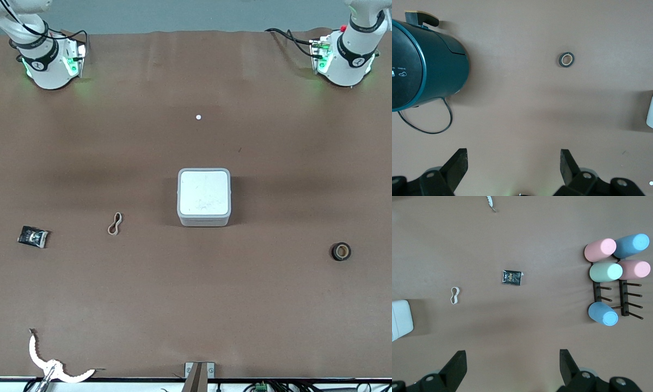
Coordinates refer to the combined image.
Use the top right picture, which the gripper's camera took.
In the end effector's own frame, reaching the large dark teal cylinder located at (428, 66) takes a move of 21.4cm left, 12.3cm up and 21.7cm forward.
